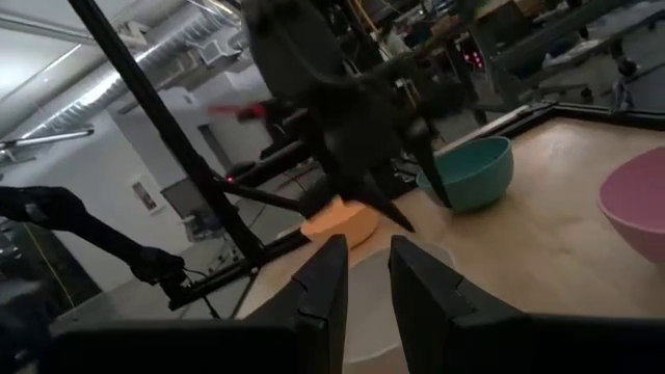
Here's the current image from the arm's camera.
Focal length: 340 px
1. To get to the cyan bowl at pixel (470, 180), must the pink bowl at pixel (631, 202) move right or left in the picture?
left
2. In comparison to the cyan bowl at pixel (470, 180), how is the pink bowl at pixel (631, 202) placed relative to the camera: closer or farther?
closer
